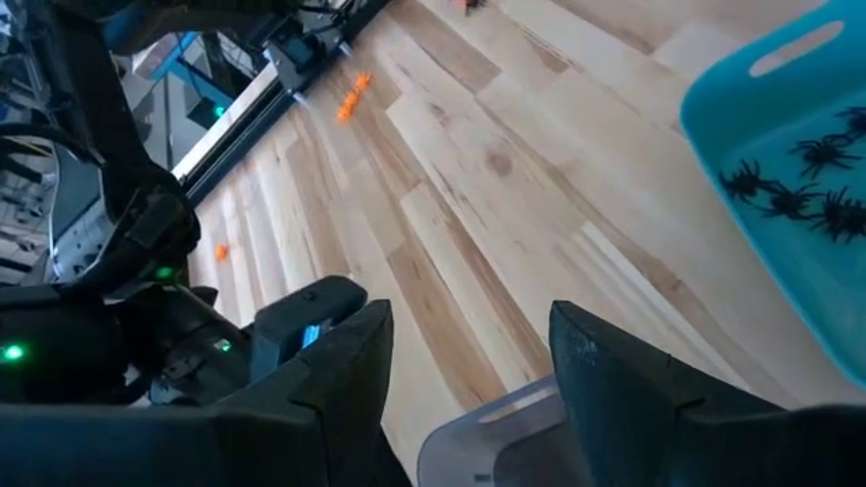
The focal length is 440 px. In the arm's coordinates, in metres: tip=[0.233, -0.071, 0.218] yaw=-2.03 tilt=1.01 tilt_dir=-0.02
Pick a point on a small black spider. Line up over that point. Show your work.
Small black spider: at (789, 202)
Going straight down, the gripper lands at: (661, 428)
Offset right in the image ≈ 0.109 m
Offset up in the image ≈ 0.127 m
Image right, in the arm's axes = (cos(yaw), sin(yaw)) = (cos(-2.03), sin(-2.03)) = (-0.443, -0.896)
Image up, in the arm's axes = (-sin(yaw), cos(yaw)) = (0.896, -0.443)
Move = offset right × image right + offset up × image up = 0.109 × (-0.443, -0.896) + 0.127 × (0.896, -0.443) = (0.066, -0.154) m
Target = tip + move = (0.233, -0.071) + (0.066, -0.154) = (0.299, -0.225) m
Distance to move = √(0.066² + (-0.154)²) = 0.168 m
Lined up already (within 0.02 m)? 0.168 ≥ 0.02, so no
